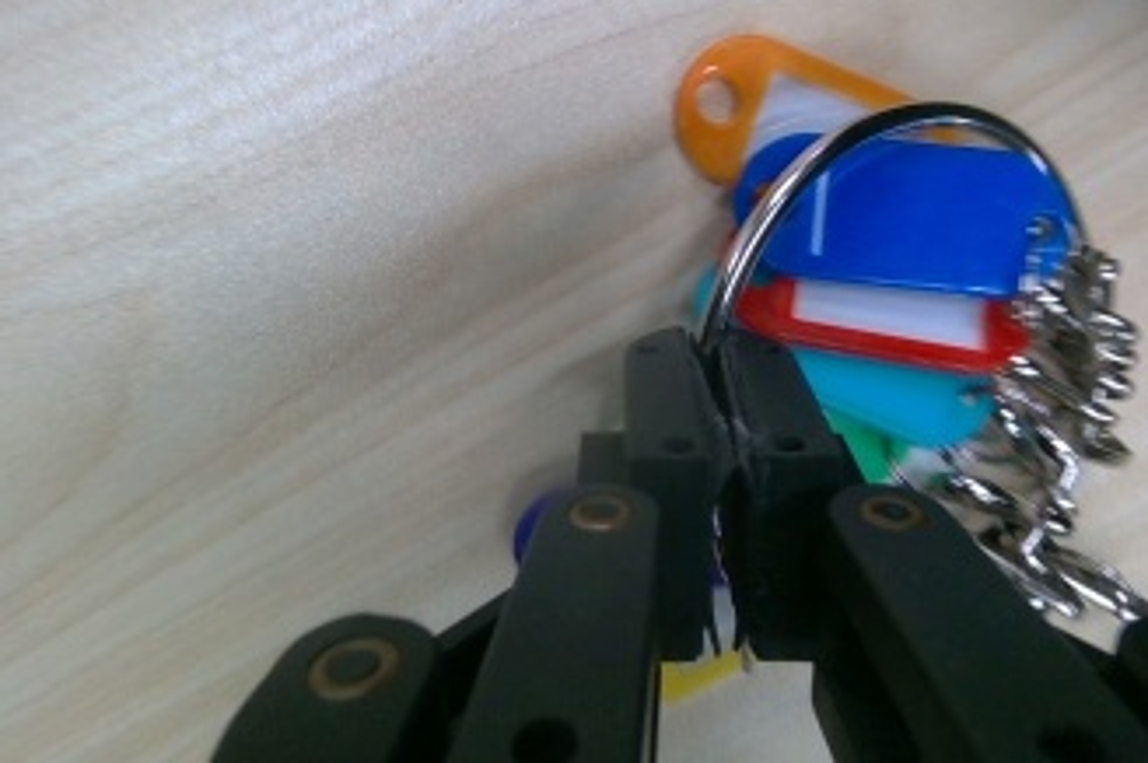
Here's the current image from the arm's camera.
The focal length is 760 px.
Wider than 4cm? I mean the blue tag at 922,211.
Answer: nope
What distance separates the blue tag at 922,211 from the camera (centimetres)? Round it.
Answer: 9cm
